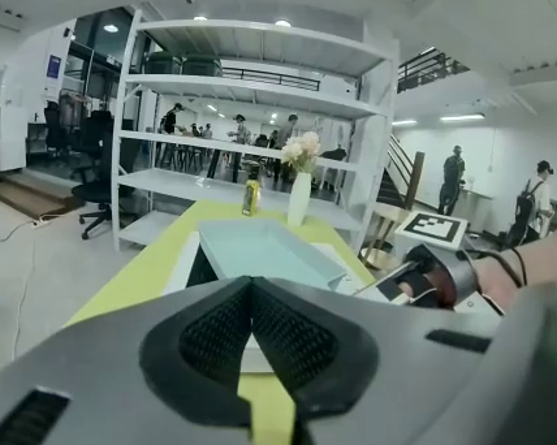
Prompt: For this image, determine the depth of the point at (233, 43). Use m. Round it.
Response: 1.1 m

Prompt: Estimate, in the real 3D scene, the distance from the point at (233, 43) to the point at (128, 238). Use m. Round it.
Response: 1.8 m

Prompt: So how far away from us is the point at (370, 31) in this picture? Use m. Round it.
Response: 1.4 m

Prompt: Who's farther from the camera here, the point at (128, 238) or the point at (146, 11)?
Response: the point at (146, 11)

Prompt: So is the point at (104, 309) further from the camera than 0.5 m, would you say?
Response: no

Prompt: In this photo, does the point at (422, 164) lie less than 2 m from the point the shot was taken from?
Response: no

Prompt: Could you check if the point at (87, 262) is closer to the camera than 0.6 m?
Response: no

